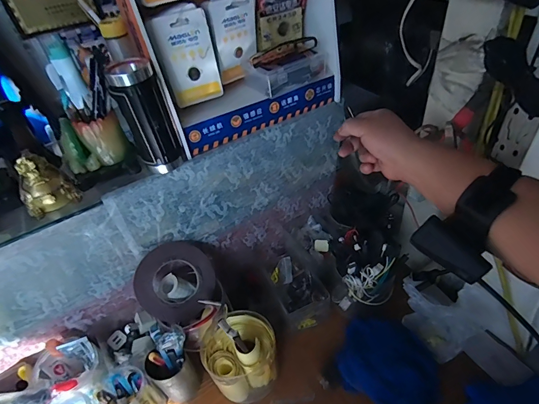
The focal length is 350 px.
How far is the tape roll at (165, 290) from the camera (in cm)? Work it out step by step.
Edges: (174, 241), (174, 324)
Actual size ≈ 15.2 cm
Apparent size = 324 - 241 = 83 px
Distance = focal length × actual size / apparent size = 350 × 15.2 / 83 = 64.1 cm
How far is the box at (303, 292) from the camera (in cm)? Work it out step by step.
Edges: (282, 256), (314, 326)
Actual size ≈ 16.0 cm
Apparent size = √((314 - 282)² + (326 - 256)²) = 77 px
Distance = focal length × actual size / apparent size = 350 × 16.0 / 77 = 72.7 cm
